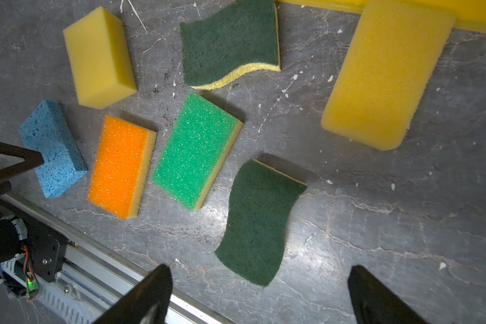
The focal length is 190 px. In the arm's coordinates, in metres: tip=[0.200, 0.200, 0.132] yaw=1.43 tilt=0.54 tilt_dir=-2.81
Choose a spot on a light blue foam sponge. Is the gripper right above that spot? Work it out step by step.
Light blue foam sponge: at (46, 136)
Where the gripper would land: (285, 218)
Error right in the image: about -0.364 m
Error up in the image: about 0.092 m
Image right, in the arm's axes = (cos(yaw), sin(yaw)) = (cos(1.43), sin(1.43)) = (0.140, 0.990)
Image up, in the arm's axes = (-sin(yaw), cos(yaw)) = (-0.990, 0.140)
Move = error right * image right + error up * image up = -0.364 * (0.140, 0.990) + 0.092 * (-0.990, 0.140) = (-0.142, -0.347) m
Goal = tip + move = (0.200, 0.200) + (-0.142, -0.347) = (0.058, -0.147) m
Distance to move = sqrt((-0.142)^2 + (-0.347)^2) = 0.375 m
Lined up (within 0.02 m)? 0.375 >= 0.02, so no
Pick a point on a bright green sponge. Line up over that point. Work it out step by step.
Bright green sponge: at (203, 134)
Where the gripper would land: (285, 218)
Error right in the image: about -0.094 m
Error up in the image: about 0.083 m
Image right, in the arm's axes = (cos(yaw), sin(yaw)) = (cos(1.43), sin(1.43)) = (0.140, 0.990)
Image up, in the arm's axes = (-sin(yaw), cos(yaw)) = (-0.990, 0.140)
Move = error right * image right + error up * image up = -0.094 * (0.140, 0.990) + 0.083 * (-0.990, 0.140) = (-0.095, -0.081) m
Goal = tip + move = (0.200, 0.200) + (-0.095, -0.081) = (0.105, 0.119) m
Distance to move = sqrt((-0.095)^2 + (-0.081)^2) = 0.125 m
Lined up already (within 0.02 m)? 0.125 >= 0.02, so no
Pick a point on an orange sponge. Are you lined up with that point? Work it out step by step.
Orange sponge: at (126, 145)
Where the gripper would land: (285, 218)
Error right in the image: about -0.205 m
Error up in the image: about 0.074 m
Image right, in the arm's axes = (cos(yaw), sin(yaw)) = (cos(1.43), sin(1.43)) = (0.140, 0.990)
Image up, in the arm's axes = (-sin(yaw), cos(yaw)) = (-0.990, 0.140)
Move = error right * image right + error up * image up = -0.205 * (0.140, 0.990) + 0.074 * (-0.990, 0.140) = (-0.102, -0.193) m
Goal = tip + move = (0.200, 0.200) + (-0.102, -0.193) = (0.098, 0.007) m
Distance to move = sqrt((-0.102)^2 + (-0.193)^2) = 0.218 m
Lined up (within 0.02 m)? 0.218 >= 0.02, so no
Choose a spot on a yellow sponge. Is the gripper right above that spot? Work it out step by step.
Yellow sponge: at (402, 31)
Where the gripper would land: (285, 218)
Error right in the image: about 0.099 m
Error up in the image: about 0.155 m
Image right, in the arm's axes = (cos(yaw), sin(yaw)) = (cos(1.43), sin(1.43)) = (0.140, 0.990)
Image up, in the arm's axes = (-sin(yaw), cos(yaw)) = (-0.990, 0.140)
Move = error right * image right + error up * image up = 0.099 * (0.140, 0.990) + 0.155 * (-0.990, 0.140) = (-0.140, 0.120) m
Goal = tip + move = (0.200, 0.200) + (-0.140, 0.120) = (0.060, 0.320) m
Distance to move = sqrt((-0.140)^2 + 0.120^2) = 0.184 m
Lined up (within 0.02 m)? 0.184 >= 0.02, so no
